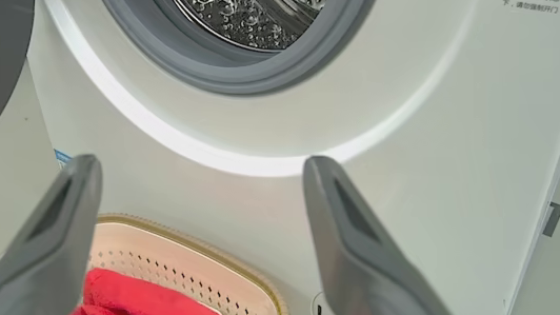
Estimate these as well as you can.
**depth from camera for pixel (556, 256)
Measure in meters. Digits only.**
0.76

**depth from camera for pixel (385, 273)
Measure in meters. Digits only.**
0.08

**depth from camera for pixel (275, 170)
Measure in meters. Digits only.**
0.48

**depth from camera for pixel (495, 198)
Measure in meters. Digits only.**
0.39

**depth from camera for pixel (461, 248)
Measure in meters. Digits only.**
0.42

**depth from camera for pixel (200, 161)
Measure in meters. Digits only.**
0.52

